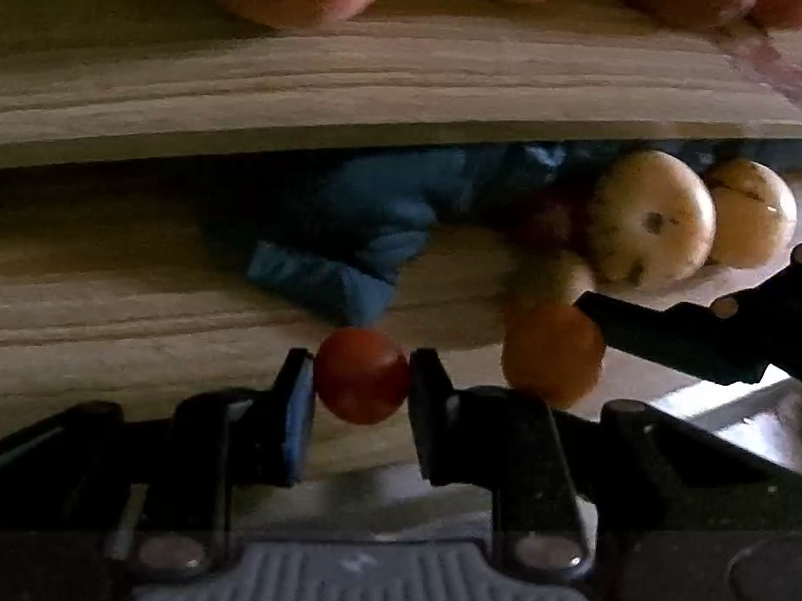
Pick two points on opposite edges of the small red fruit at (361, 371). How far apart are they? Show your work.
Actual size: about 2.3 cm
Edge pixels: (359, 425), (364, 329)
Apparent size = sqrt((364 - 359)^2 + (425 - 329)^2) = 96 px
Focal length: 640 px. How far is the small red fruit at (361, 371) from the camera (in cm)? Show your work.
Depth = focal length * actual size / apparent size = 640 * 2.3 / 96 = 15.3 cm
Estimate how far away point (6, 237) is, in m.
0.189
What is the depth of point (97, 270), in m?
0.192
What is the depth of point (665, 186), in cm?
20.3
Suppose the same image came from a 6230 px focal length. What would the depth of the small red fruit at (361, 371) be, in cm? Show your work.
Depth = focal length * actual size / apparent size = 6230 * 2.3 / 96 = 149.3 cm
